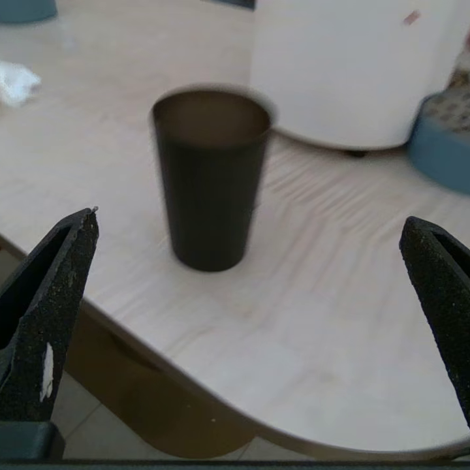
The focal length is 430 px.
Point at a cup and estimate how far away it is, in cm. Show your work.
Position in the image: (211, 119)
Edge pixels: (206, 86), (235, 264)
Size in pixels = sqrt((235 - 206)**2 + (264 - 86)**2) = 180 px
Physical size ~ 13.0 cm
Depth = focal length * physical size / size in pixels = 430 * 13.0 / 180 = 31.1 cm
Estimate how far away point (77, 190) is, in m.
0.402
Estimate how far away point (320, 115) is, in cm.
42.8
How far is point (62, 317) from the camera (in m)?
0.100
